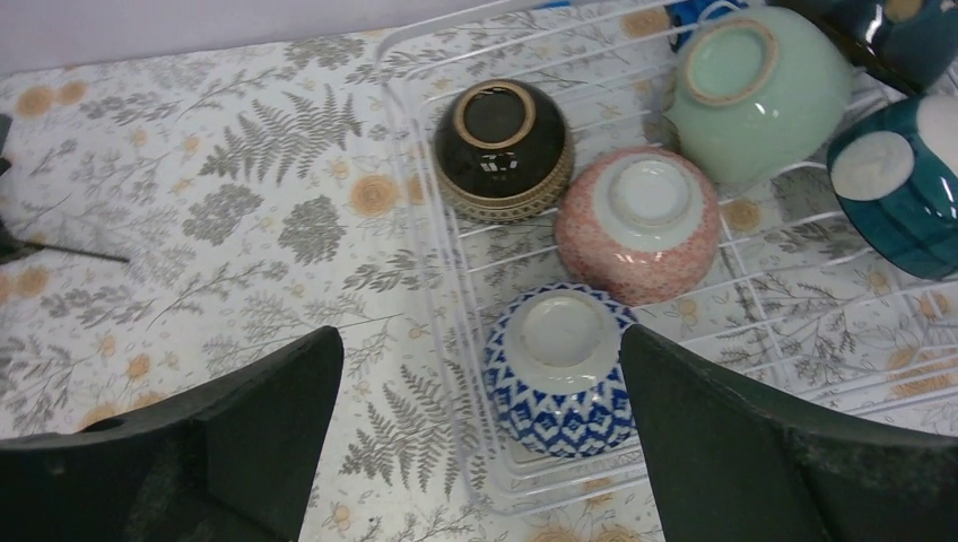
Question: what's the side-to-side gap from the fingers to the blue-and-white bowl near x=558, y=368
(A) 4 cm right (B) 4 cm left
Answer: A

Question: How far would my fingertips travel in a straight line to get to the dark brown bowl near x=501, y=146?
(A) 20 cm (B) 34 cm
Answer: A

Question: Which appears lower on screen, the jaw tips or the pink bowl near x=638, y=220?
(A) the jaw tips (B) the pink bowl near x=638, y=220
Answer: A

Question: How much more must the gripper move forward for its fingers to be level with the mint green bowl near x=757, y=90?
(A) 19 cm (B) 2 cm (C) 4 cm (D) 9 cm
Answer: A

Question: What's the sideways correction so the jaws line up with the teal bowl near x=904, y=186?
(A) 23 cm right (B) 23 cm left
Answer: A

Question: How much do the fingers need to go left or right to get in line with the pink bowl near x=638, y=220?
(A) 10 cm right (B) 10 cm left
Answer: A

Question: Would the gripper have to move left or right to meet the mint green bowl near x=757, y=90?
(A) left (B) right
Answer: B

